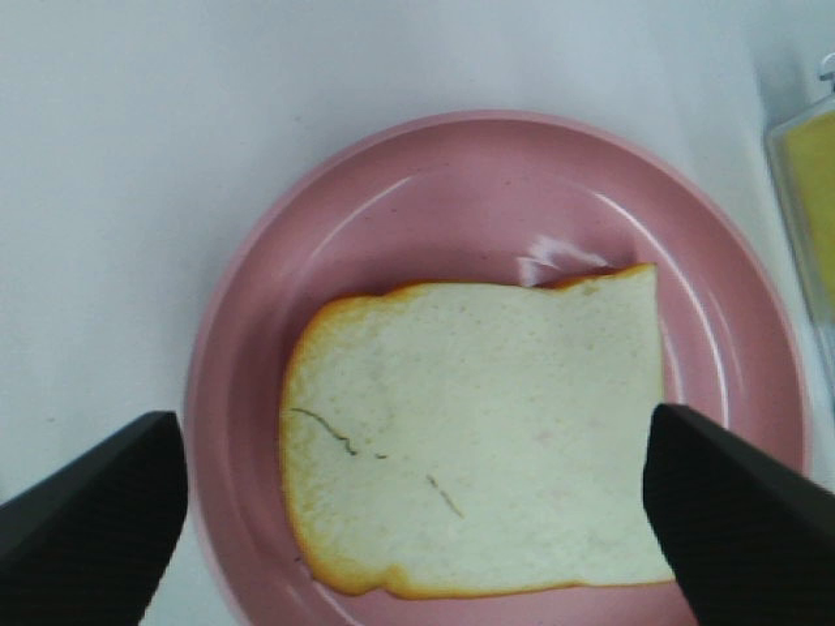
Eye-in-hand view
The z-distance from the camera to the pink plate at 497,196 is 23.4cm.
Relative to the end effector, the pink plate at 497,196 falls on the right.
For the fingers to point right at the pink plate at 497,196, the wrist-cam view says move up.
